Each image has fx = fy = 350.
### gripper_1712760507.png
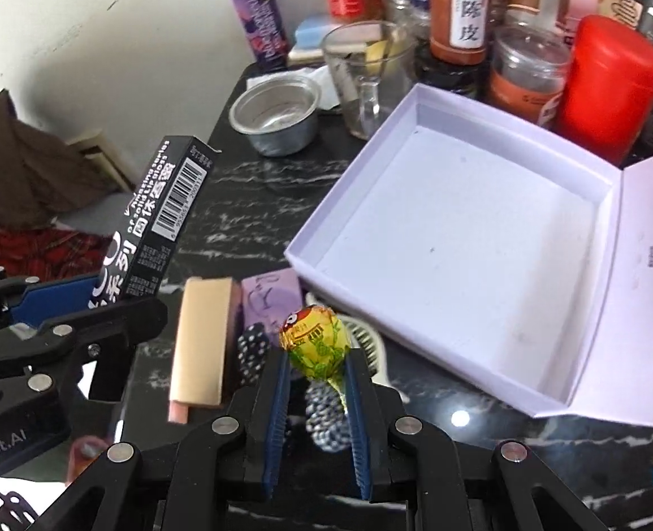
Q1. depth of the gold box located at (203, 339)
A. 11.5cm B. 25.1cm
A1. B. 25.1cm

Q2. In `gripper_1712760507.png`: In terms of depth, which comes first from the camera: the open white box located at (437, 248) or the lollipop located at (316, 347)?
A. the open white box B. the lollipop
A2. B. the lollipop

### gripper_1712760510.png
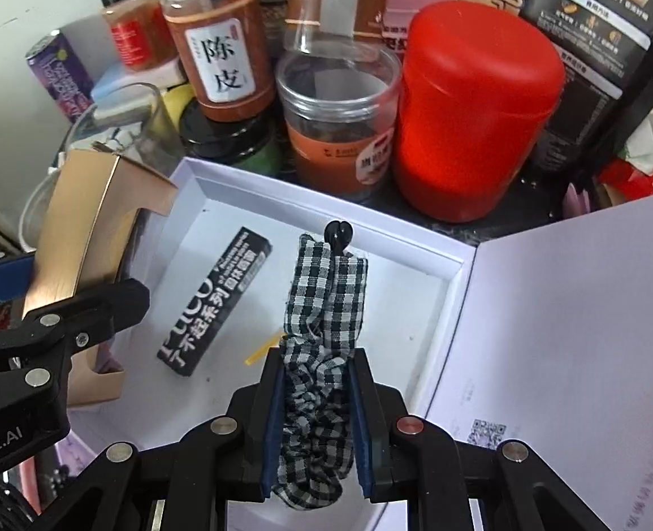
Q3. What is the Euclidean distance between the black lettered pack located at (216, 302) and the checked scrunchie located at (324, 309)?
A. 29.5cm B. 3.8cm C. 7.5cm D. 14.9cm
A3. D. 14.9cm

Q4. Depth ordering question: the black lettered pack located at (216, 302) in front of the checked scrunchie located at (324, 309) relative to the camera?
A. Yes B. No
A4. B. No

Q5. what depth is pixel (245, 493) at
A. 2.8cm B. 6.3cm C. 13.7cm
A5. B. 6.3cm

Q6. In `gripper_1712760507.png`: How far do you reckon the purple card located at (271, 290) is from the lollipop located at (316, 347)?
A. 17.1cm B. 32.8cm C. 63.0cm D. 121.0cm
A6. A. 17.1cm

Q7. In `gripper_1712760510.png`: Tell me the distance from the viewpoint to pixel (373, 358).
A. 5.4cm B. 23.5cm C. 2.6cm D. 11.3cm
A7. B. 23.5cm

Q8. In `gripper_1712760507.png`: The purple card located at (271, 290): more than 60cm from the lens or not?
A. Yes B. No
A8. B. No

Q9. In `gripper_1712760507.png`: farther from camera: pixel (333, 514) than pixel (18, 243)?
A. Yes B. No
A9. B. No

